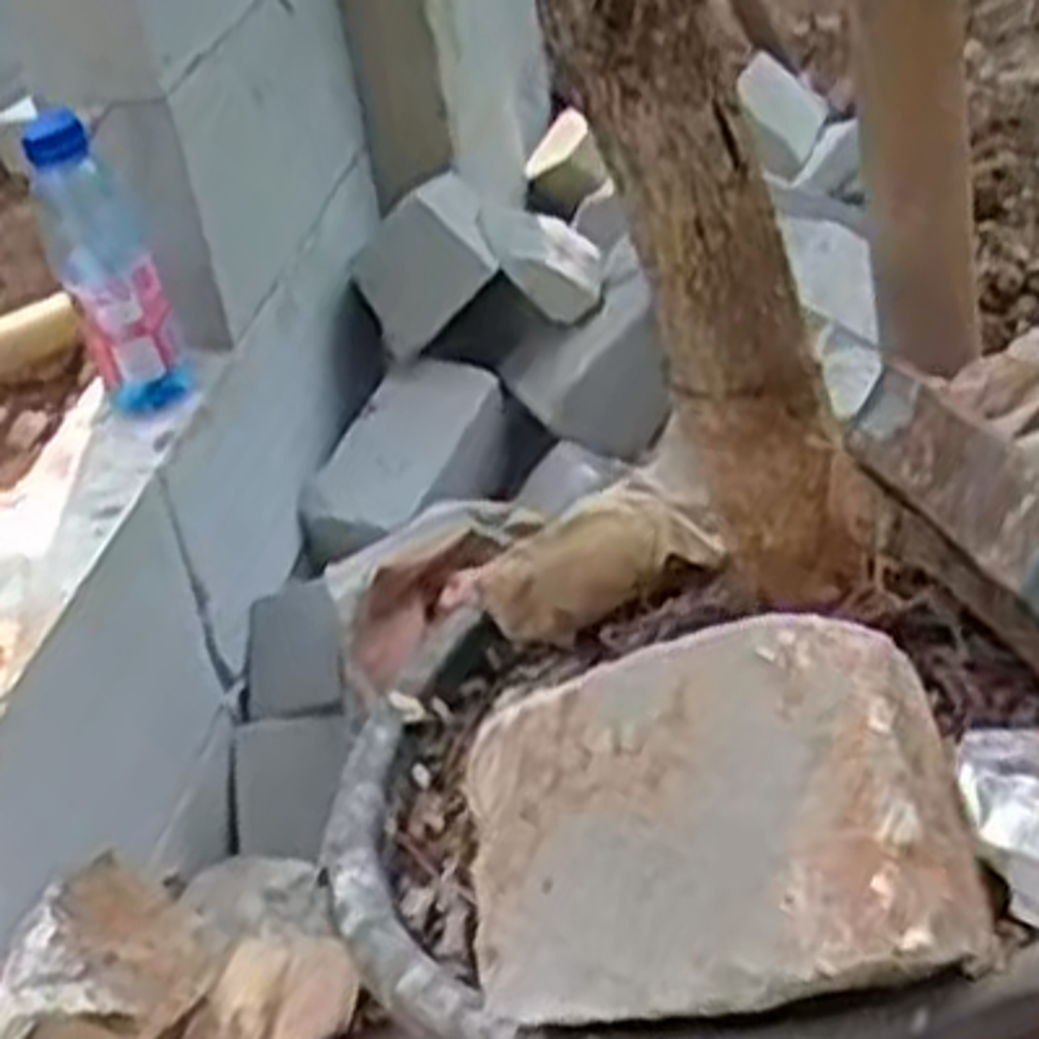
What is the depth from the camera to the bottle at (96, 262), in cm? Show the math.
Edge pixels: (43, 109), (161, 415)
Real span across the view ≈ 23.8 cm
Span in the image = √((161 − 43)² + (415 − 109)²) = 328 px
Focal length ≈ 1760 px
Depth = focal length × real span ÷ span in the image = 1760 × 23.8 ÷ 328 = 127.7 cm
